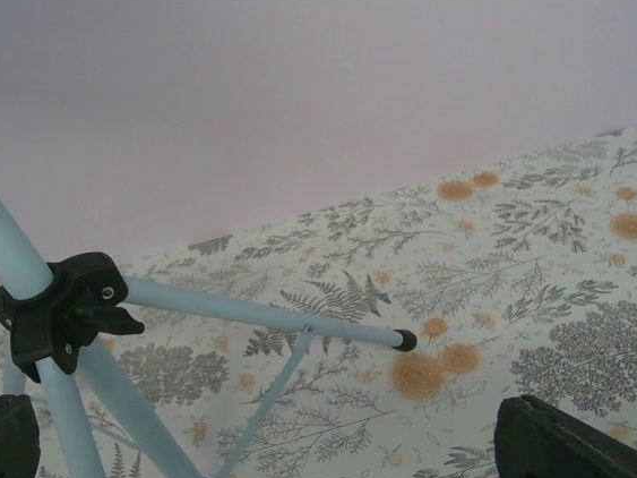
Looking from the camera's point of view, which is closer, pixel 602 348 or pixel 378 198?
pixel 602 348

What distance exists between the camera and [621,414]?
391 mm

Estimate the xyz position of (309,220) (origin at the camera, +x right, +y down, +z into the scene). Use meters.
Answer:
(-0.013, -0.023, 0.621)

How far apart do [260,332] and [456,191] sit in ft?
0.971

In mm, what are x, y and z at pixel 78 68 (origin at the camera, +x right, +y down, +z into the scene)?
(-238, -170, 462)

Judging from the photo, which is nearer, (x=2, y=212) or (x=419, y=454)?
(x=2, y=212)

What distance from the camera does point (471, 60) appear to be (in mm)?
555

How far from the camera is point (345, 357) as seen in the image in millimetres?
462

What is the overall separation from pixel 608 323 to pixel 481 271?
114 mm

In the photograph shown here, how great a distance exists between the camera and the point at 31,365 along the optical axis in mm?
186

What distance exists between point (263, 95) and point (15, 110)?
10.17 inches

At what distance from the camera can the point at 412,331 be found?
473 mm

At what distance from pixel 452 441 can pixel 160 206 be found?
1.317 feet

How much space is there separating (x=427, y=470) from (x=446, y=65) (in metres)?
0.407

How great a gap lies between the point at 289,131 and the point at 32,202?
31.0 centimetres

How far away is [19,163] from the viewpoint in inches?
19.88

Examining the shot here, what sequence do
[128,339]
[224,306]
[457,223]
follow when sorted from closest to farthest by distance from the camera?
[224,306]
[128,339]
[457,223]

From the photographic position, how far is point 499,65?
56.7cm

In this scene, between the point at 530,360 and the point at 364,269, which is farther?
the point at 364,269

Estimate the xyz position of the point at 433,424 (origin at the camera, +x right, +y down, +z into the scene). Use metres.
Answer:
(0.091, 0.148, 0.403)

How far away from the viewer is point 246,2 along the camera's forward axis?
1.522ft

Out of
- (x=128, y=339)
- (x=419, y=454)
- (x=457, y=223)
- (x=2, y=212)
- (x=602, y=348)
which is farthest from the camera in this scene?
(x=457, y=223)

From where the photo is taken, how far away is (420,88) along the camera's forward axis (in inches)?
22.16
